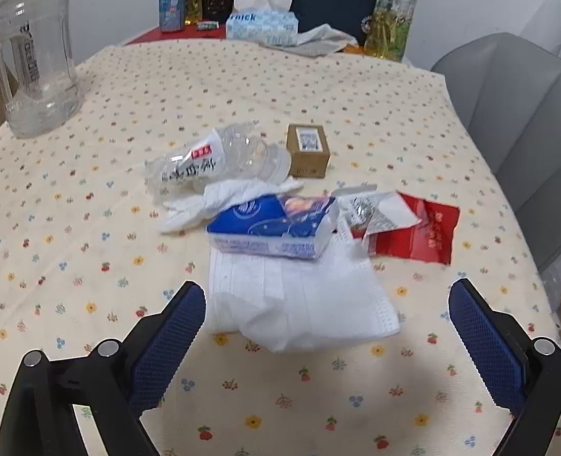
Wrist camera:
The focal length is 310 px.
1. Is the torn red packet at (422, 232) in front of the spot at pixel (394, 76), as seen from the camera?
yes
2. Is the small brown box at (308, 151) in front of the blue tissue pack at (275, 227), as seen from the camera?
no
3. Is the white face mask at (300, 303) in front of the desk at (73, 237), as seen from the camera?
yes
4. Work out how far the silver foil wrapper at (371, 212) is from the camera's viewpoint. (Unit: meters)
0.18 m
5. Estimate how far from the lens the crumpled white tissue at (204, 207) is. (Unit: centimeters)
19 cm
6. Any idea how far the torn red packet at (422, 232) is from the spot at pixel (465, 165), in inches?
6 in
